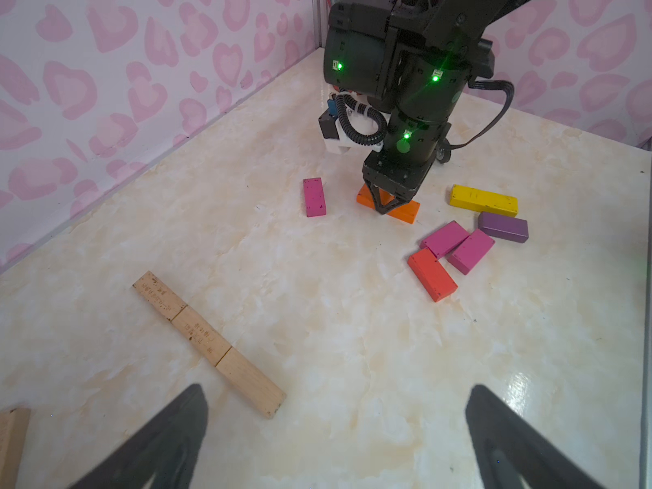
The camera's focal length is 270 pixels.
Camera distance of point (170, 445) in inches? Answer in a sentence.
Point (170, 445) has a depth from the camera of 3.1 inches.
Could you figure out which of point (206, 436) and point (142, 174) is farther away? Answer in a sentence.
Of point (206, 436) and point (142, 174), the one sitting further away is point (142, 174).
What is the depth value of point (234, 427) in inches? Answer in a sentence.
Point (234, 427) appears at a camera distance of 10.7 inches.
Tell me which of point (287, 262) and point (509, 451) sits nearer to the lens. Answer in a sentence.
Between point (509, 451) and point (287, 262), the nearer to the camera turns out to be point (509, 451).
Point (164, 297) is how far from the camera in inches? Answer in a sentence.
From the viewpoint of this photo, point (164, 297) is 13.1 inches away.
